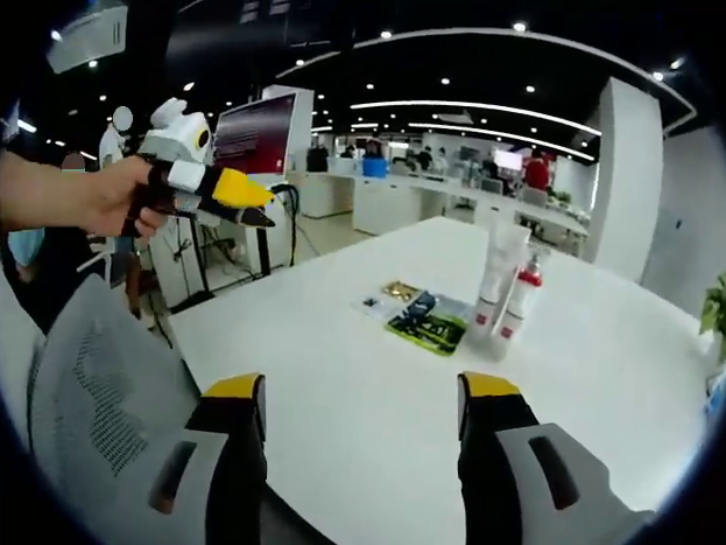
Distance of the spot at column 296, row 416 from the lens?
23.2 cm
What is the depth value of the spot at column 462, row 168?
469.9 cm
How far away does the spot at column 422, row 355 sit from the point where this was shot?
33.6 cm
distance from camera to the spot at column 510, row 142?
446.0 cm
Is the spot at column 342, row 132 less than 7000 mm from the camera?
yes
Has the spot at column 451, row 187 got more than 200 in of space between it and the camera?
no
